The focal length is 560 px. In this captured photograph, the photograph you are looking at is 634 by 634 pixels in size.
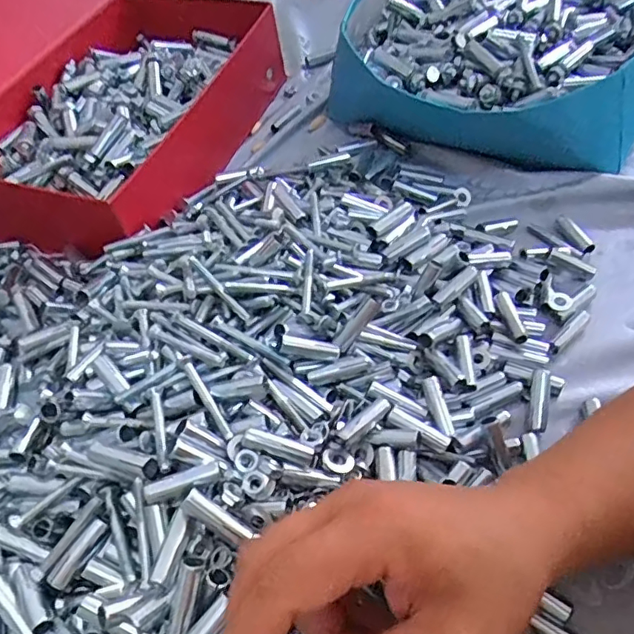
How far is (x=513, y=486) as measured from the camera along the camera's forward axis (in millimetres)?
248

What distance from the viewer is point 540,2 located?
513 millimetres

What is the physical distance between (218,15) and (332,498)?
0.535m

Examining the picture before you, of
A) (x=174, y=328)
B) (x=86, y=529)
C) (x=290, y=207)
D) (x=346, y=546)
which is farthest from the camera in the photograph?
(x=290, y=207)

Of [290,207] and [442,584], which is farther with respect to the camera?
[290,207]

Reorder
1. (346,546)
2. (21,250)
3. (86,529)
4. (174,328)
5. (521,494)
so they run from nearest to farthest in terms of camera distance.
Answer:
(346,546), (521,494), (86,529), (174,328), (21,250)

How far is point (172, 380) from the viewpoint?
335 millimetres

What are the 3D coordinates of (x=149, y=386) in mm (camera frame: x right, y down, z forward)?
(-97, 41, 331)

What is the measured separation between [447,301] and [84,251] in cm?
29.6

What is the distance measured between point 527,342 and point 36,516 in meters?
0.322

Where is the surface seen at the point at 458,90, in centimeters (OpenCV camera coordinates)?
(11.4, -18.0, 45.9)

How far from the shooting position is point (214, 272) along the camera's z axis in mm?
380

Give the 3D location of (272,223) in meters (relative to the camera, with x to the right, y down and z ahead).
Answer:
(-0.032, -0.068, 0.422)

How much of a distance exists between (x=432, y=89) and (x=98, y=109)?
0.947ft

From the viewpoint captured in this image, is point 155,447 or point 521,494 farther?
point 155,447

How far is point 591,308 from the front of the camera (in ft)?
1.306

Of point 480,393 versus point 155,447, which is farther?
point 480,393

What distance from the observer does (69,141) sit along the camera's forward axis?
48.8 cm

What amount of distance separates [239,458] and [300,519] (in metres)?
0.089

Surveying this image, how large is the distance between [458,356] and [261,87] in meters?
0.361

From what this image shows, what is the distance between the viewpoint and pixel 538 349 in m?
0.381

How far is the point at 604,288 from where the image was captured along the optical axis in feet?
1.345

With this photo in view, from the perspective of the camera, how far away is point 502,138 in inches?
18.65
